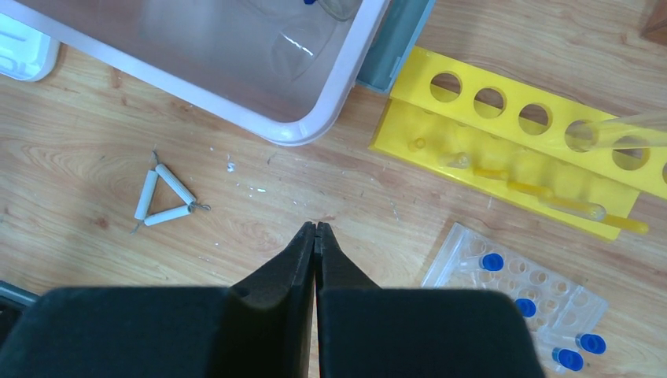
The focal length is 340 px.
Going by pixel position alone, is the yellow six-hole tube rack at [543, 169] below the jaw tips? no
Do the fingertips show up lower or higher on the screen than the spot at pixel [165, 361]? higher
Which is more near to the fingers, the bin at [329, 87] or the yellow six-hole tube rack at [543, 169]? bin
